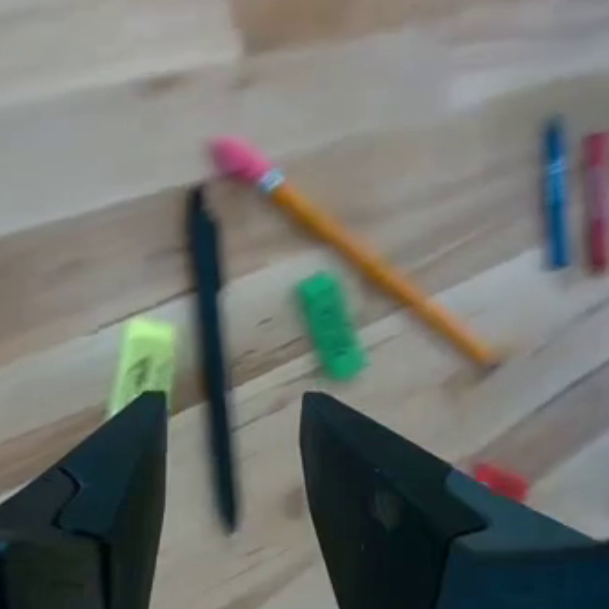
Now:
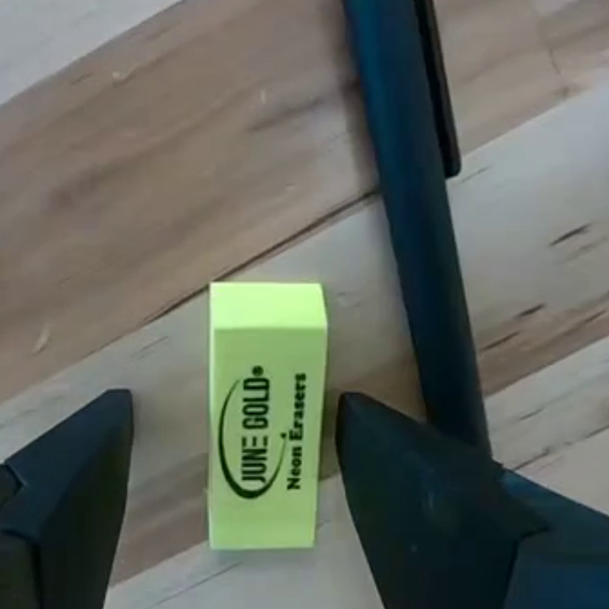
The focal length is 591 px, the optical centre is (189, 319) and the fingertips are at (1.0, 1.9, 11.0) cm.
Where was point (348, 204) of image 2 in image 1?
[180, 294]
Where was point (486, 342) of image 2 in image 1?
[232, 363]
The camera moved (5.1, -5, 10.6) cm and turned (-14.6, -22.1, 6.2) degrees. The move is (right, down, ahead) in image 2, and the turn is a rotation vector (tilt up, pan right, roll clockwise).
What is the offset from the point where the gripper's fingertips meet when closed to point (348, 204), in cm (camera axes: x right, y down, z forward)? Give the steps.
Same point in image 1: (180, 294)
Lens distortion: small
Without the rotation = (180, 294) rotated by (14.6, 22.1, -6.2) degrees = (413, 116)
Parallax in y = 116 - 204 = -88 px
Pixels from centre = 116 - 319 = -203 px
Depth = (focal length × move down - pixels from centre × move ahead) / parallax = (591 × (-5) - (-203) × 10.6) / (-88) = (-2955 - (-2151.8)) / (-88) = -803.2 / (-88) = 9.1 cm
Right of the camera = (x - centre x) × depth / focal length = (348 - 189) × 9.1 / 591 = 2.4 cm
Down from the camera = (y - centre y) × depth / focal length = (204 - 319) × 9.1 / 591 = -1.8 cm
Offset = (right, down, depth) - fingertips = (2.4, -1.8, 9.1) - (1.0, 1.9, 11.0) = (1.4, -3.7, -1.9) cm
Would closing now pinch that exact spot? no
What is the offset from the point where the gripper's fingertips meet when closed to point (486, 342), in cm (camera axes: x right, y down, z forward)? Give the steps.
Same point in image 1: (232, 363)
Lens distortion: small
Without the rotation = (232, 363) rotated by (14.6, 22.1, -6.2) degrees = (481, 186)
Parallax in y = 186 - 342 = -156 px
Pixels from centre = 186 - 319 = -133 px
Depth = (focal length × move down - pixels from centre × move ahead) / parallax = (591 × (-5) - (-133) × 10.6) / (-156) = (-2955 - (-1409.8)) / (-156) = -1545.2 / (-156) = 9.9 cm
Right of the camera = (x - centre x) × depth / focal length = (486 - 189) × 9.9 / 591 = 5.0 cm
Down from the camera = (y - centre y) × depth / focal length = (342 - 319) × 9.9 / 591 = 0.4 cm
Offset = (right, down, depth) - fingertips = (5.0, 0.4, 9.9) - (1.0, 1.9, 11.0) = (4.0, -1.5, -1.1) cm
Would closing now pinch that exact spot? maybe
